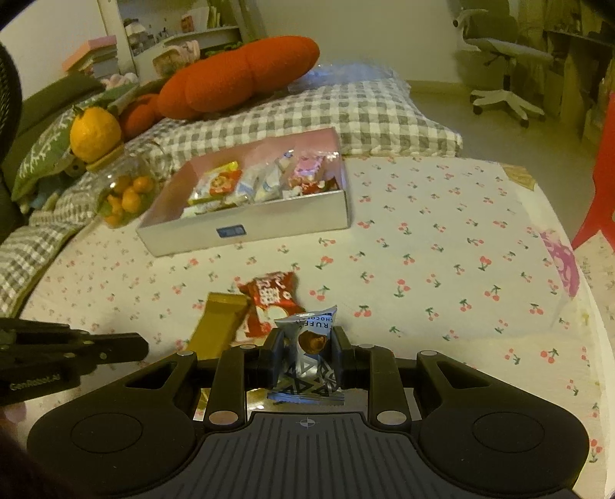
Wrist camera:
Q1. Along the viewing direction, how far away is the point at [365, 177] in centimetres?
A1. 36.0 centimeters

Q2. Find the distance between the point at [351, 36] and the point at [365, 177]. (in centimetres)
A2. 200.8 centimeters

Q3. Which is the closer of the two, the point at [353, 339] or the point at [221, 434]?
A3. The point at [221, 434]

